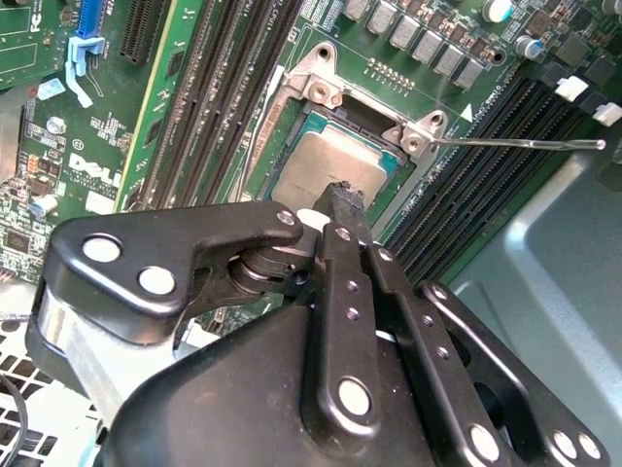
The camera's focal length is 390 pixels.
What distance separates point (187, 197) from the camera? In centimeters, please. The distance from the camera to point (187, 197) is 18.6 centimeters.
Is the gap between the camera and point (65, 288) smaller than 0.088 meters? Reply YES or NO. YES
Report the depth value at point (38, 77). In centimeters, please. From where the picture was taken, point (38, 77) is about 13.3 centimeters away.
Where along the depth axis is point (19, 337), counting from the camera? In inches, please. The distance from the camera to point (19, 337) is 10.2 inches.
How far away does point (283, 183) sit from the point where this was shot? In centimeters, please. Along the camera's viewing axis, point (283, 183) is 17.7 centimeters out.
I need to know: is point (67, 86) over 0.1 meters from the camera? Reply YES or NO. YES
